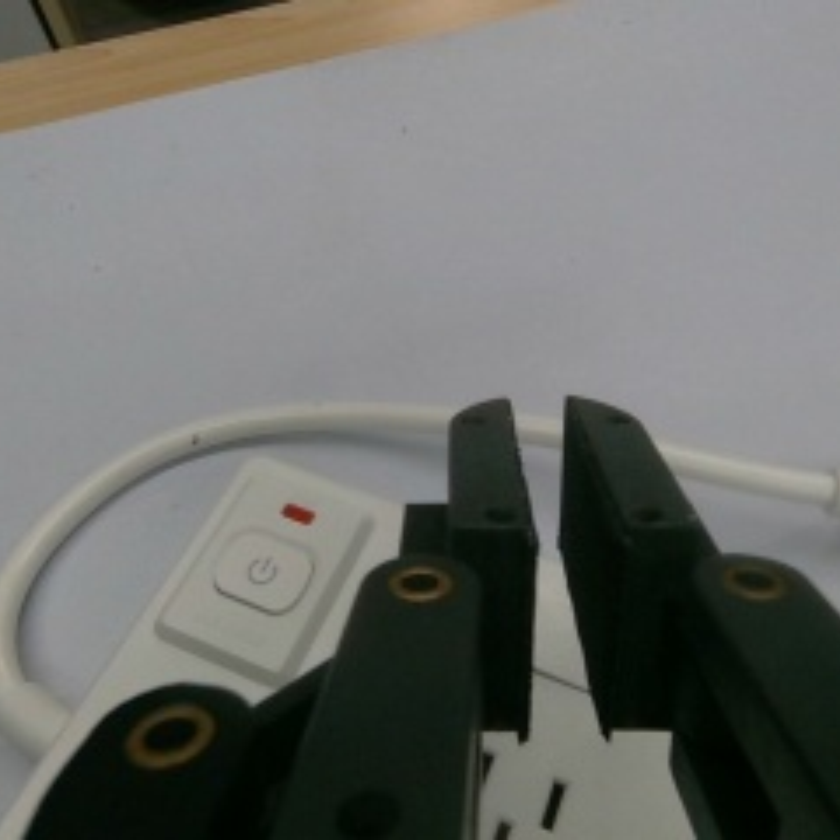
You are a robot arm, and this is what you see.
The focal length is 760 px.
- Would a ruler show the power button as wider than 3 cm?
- nope
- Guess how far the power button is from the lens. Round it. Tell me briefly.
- I'd estimate 15 cm.
